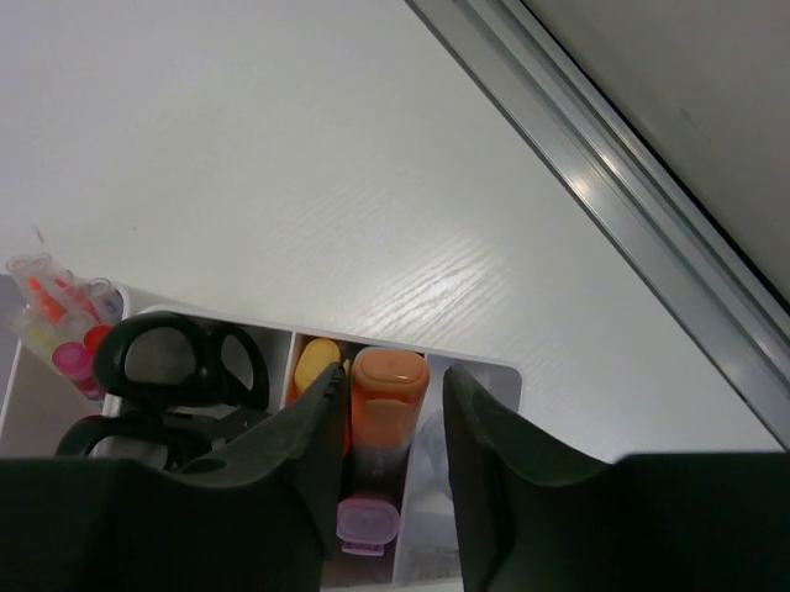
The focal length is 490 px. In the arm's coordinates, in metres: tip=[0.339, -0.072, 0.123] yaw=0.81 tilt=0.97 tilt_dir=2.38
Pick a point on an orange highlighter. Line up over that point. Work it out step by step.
Orange highlighter: at (390, 379)
Where the gripper would land: (394, 375)
Error right in the image ≈ -0.001 m
Error up in the image ≈ -0.001 m
Image right, in the arm's axes = (cos(yaw), sin(yaw)) = (cos(0.81), sin(0.81)) = (0.689, 0.724)
Image up, in the arm's axes = (-sin(yaw), cos(yaw)) = (-0.724, 0.689)
Move = error right · image right + error up · image up = -0.001 · (0.689, 0.724) + (-0.001) · (-0.724, 0.689) = (0.000, -0.001) m
Goal = tip + move = (0.339, -0.072) + (0.000, -0.001) = (0.339, -0.073) m
Distance to move = √(0.000² + (-0.001)²) = 0.001 m
Lined up before the move (within 0.02 m)? 0.001 < 0.02, so yes
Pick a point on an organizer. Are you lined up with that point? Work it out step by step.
Organizer: at (42, 406)
Where the gripper would land: (394, 375)
Error right in the image ≈ -0.133 m
Error up in the image ≈ -0.011 m
Image right, in the arm's axes = (cos(yaw), sin(yaw)) = (cos(0.81), sin(0.81)) = (0.689, 0.724)
Image up, in the arm's axes = (-sin(yaw), cos(yaw)) = (-0.724, 0.689)
Move = error right · image right + error up · image up = -0.133 · (0.689, 0.724) + (-0.011) · (-0.724, 0.689) = (-0.084, -0.104) m
Goal = tip + move = (0.339, -0.072) + (-0.084, -0.104) = (0.255, -0.176) m
Distance to move = √((-0.084)² + (-0.104)²) = 0.134 m
Lined up (within 0.02 m)? 0.134 ≥ 0.02, so no
